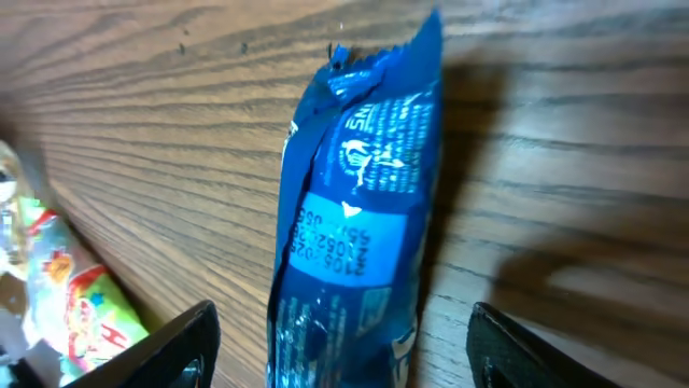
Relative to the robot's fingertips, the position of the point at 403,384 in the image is lower.
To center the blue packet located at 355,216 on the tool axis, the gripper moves 0.003 m to the right and 0.037 m up.
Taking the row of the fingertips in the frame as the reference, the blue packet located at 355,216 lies above it.
